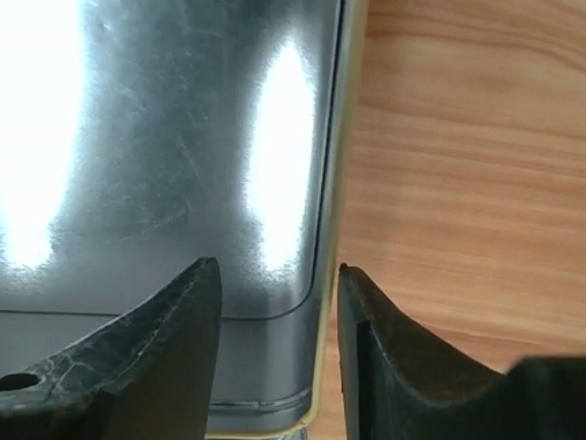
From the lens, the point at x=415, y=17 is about 162 millimeters away.
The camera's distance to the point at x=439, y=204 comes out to 204 millimeters.
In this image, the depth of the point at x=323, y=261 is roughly 207 millimeters.
